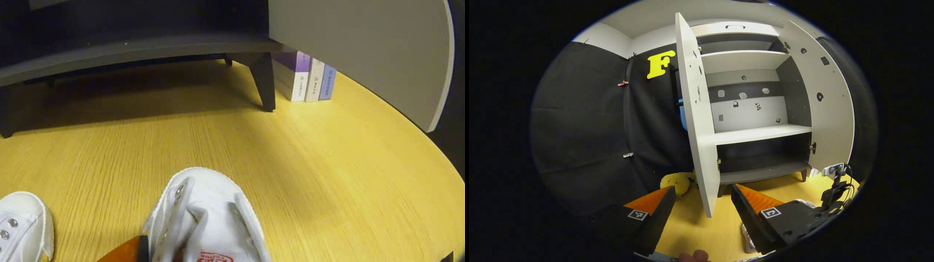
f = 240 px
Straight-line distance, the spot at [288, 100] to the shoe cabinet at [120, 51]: 310mm.
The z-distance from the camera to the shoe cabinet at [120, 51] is 265mm.
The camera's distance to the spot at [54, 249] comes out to 149mm.
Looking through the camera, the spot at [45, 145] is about 273mm away.
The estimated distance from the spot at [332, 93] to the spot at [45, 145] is 529mm.
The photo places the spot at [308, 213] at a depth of 227mm.
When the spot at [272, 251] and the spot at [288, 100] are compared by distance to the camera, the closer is the spot at [272, 251].
